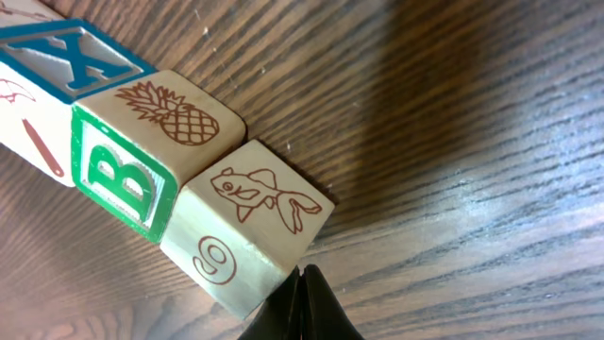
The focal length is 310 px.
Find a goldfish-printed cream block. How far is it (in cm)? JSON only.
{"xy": [250, 213], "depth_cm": 7.5}
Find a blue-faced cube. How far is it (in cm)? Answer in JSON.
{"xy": [63, 61], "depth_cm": 7.9}
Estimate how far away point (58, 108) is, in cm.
7.3
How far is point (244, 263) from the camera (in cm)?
7.3
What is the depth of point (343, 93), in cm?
7.6
